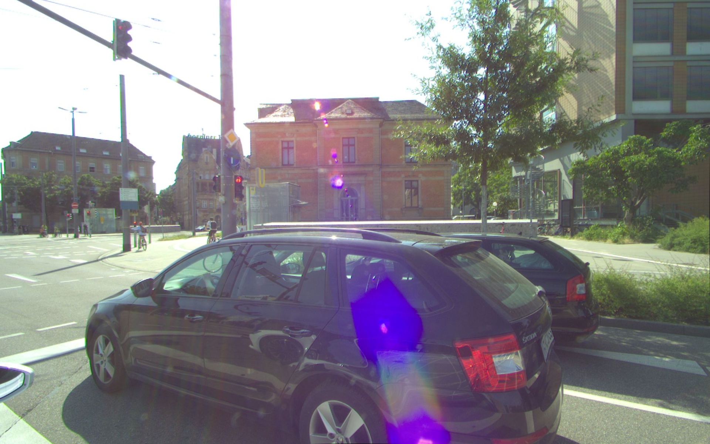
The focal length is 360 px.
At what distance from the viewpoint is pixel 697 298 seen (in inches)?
218

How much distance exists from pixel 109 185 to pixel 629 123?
8551 cm

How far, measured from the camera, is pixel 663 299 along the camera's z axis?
18.5 ft

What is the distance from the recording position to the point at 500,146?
647cm

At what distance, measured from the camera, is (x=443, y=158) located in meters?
8.22

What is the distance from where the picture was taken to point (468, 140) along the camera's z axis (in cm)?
702

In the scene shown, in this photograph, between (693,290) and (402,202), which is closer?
(693,290)

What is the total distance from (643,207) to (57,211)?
93.6 metres

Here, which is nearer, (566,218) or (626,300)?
(626,300)

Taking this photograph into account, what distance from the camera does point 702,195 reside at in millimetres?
21931

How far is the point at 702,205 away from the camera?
861 inches

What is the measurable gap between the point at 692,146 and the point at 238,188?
2253 centimetres

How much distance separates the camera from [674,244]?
1586 cm

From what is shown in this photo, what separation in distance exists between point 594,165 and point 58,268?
2860 cm

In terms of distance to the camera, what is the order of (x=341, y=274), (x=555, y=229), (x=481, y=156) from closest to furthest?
(x=341, y=274)
(x=481, y=156)
(x=555, y=229)

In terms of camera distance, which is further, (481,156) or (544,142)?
(481,156)

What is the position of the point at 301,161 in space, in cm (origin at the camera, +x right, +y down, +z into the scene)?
(-538, -650, 3637)

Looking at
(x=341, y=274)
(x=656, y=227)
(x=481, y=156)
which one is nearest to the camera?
(x=341, y=274)

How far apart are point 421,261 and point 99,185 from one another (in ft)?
282

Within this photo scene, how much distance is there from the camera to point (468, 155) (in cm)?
720

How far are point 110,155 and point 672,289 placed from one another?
313 ft

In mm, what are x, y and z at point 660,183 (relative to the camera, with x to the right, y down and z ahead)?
(16058, -2303, 19116)

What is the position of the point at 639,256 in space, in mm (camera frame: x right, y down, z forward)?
(11240, 1065, 14381)
